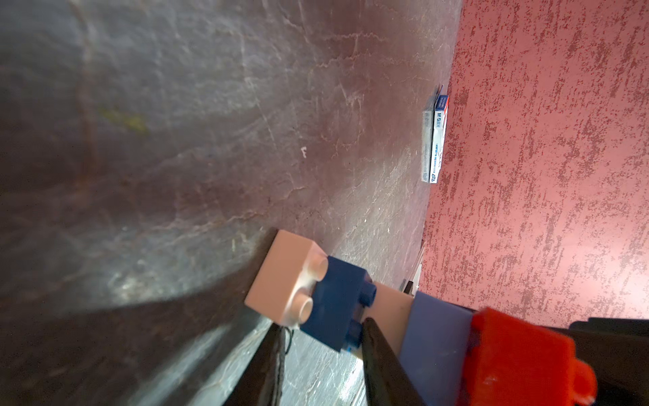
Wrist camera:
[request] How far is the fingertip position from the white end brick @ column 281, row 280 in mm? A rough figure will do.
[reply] 27
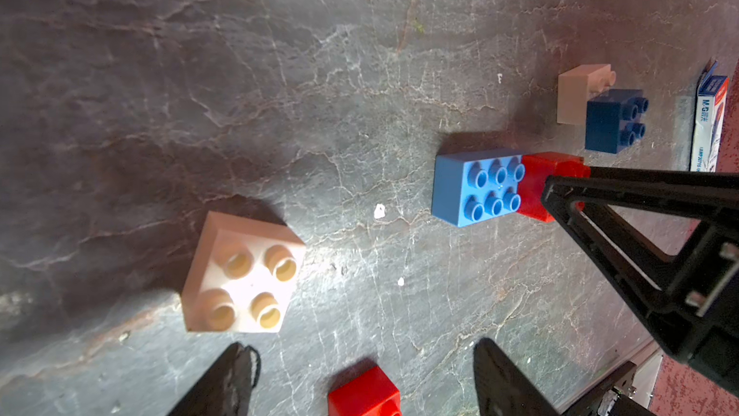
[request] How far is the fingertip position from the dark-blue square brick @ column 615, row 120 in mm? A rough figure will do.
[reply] 209
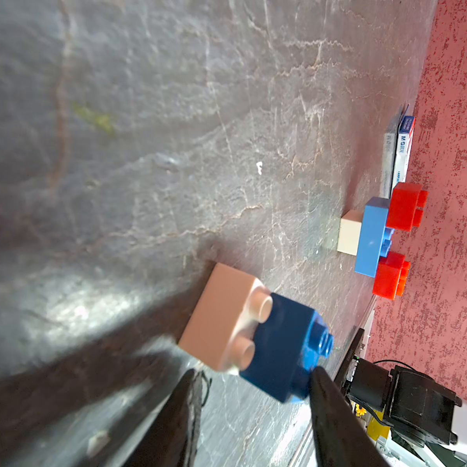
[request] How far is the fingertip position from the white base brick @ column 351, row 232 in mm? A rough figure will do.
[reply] 184
